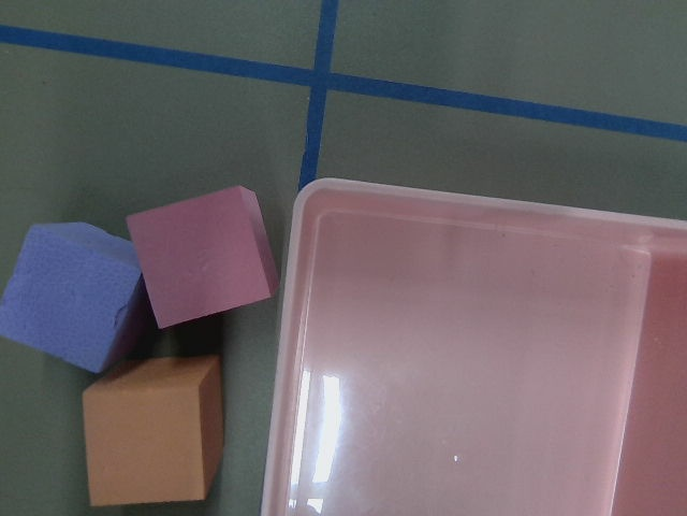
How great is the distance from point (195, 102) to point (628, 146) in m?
0.272

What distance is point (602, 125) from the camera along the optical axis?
31.4cm

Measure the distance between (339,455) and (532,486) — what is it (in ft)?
0.430

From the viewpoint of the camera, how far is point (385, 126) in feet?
1.002

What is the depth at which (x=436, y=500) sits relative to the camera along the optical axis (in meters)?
0.326

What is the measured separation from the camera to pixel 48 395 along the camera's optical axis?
30.6 centimetres

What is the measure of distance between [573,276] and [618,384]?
79 millimetres

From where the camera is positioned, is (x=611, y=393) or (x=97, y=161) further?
(x=611, y=393)

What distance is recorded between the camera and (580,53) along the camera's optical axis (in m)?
0.309

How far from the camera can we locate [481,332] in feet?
1.045

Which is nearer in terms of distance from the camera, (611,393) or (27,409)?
(27,409)

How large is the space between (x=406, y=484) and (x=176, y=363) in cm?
16.7

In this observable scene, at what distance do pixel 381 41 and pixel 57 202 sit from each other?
0.219 m

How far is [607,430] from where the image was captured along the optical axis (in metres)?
0.329

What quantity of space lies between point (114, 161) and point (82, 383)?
0.452 feet

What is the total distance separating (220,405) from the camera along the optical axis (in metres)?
0.304

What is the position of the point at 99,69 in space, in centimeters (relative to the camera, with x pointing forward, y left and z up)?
(29.3, 14.5, 11.1)

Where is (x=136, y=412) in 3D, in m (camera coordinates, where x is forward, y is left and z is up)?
(0.251, 0.105, -0.079)

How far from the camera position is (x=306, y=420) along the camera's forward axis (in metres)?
0.316

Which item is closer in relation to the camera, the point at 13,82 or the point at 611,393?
the point at 13,82

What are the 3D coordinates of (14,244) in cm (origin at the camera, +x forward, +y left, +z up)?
(29.8, 19.8, 0.7)
